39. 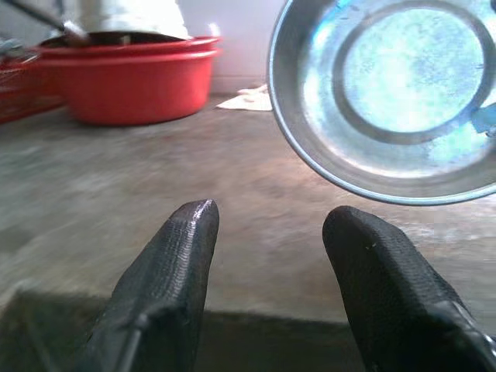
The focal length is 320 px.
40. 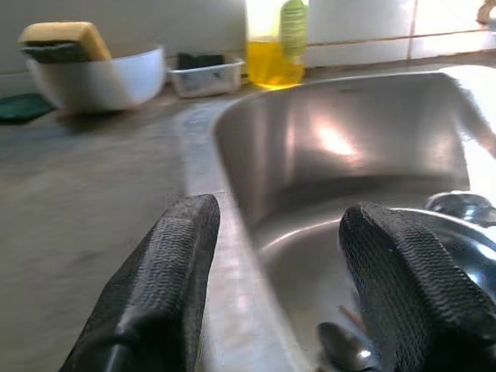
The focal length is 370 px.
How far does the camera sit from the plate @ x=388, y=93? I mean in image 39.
18.5 cm

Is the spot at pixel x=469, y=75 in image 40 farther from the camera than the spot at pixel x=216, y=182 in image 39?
yep

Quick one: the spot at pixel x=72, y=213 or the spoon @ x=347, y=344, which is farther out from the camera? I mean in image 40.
the spoon @ x=347, y=344

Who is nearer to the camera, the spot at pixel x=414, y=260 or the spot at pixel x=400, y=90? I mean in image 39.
the spot at pixel x=414, y=260

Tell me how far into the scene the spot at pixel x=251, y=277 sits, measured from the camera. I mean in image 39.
15.2 cm

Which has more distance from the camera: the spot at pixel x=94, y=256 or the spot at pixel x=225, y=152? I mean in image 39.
the spot at pixel x=225, y=152

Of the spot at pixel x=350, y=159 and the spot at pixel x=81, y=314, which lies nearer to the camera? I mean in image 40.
the spot at pixel x=81, y=314

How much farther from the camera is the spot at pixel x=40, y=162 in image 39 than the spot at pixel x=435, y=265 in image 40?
24.3 cm

